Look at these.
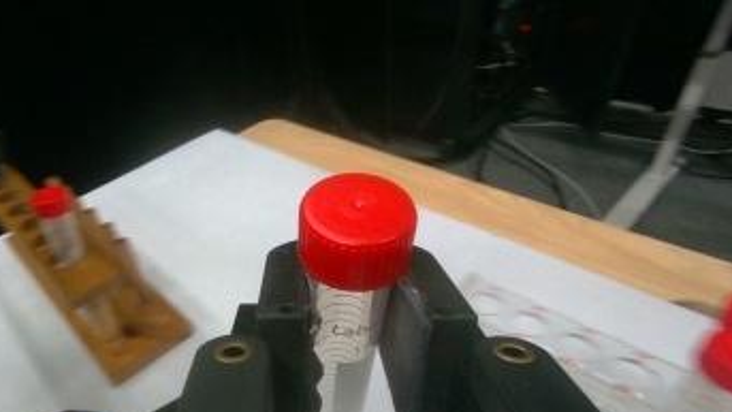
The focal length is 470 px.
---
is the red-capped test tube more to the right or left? Left.
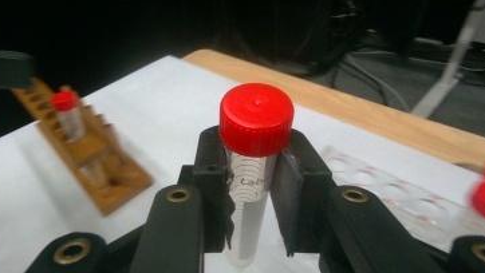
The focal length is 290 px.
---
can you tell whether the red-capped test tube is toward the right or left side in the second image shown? Left.
